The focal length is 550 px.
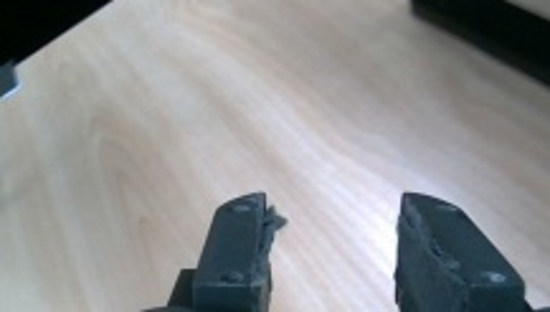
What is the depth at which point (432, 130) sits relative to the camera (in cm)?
27.9

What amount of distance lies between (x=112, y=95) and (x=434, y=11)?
23.1 centimetres

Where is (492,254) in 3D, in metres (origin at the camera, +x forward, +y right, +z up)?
(0.077, 0.031, -0.014)

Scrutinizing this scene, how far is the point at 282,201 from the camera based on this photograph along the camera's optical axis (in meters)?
0.28

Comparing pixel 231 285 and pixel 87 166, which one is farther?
pixel 87 166

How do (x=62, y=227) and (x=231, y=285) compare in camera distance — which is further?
(x=62, y=227)

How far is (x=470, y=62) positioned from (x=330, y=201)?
0.11 meters

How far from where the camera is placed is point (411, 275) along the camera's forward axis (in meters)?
0.09

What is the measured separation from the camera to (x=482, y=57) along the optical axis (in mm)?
299

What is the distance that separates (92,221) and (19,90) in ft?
0.65

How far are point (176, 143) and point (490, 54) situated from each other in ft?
0.62

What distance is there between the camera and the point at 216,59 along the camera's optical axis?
39.0 cm

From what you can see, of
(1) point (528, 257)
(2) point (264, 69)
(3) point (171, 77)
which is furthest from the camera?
(3) point (171, 77)

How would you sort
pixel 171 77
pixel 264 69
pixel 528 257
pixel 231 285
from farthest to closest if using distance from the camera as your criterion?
pixel 171 77 > pixel 264 69 > pixel 528 257 > pixel 231 285

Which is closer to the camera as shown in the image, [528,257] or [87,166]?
[528,257]

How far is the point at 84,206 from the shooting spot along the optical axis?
0.34 meters

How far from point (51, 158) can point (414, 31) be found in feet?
0.84

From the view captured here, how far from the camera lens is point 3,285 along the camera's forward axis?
32.4 cm

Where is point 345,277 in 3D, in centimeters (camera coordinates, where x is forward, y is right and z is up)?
(24.2, 3.2, -5.5)

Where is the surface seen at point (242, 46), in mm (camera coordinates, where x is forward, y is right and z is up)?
(388, -22, 74)

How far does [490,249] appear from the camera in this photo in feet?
0.26

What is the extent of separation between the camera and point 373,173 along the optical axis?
0.28 metres

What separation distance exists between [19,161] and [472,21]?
1.041ft
